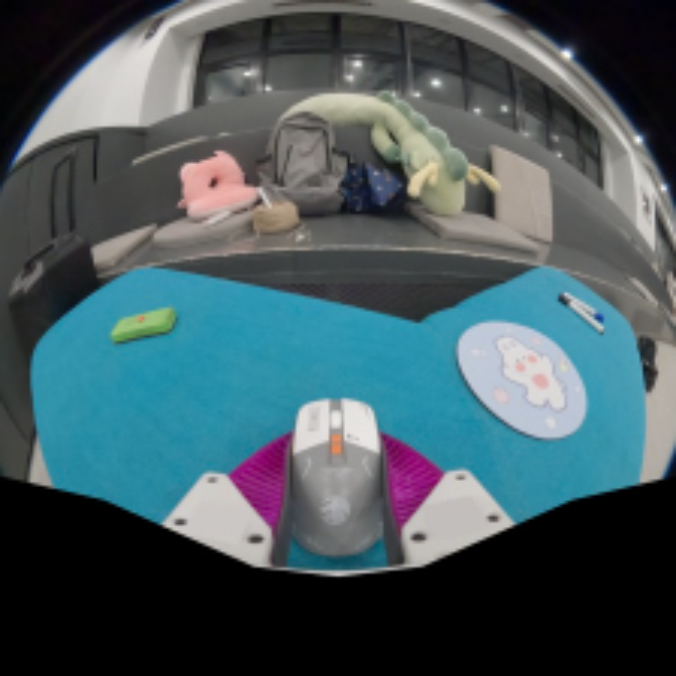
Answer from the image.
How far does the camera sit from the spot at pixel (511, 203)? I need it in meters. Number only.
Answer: 0.984
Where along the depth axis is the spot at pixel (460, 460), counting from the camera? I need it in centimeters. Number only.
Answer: 18.0
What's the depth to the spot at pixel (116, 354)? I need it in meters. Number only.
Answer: 0.268
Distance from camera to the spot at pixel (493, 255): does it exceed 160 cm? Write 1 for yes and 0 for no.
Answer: 0
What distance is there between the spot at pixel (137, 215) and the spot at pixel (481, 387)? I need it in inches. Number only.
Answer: 58.4
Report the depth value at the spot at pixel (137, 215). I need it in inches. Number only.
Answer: 35.8
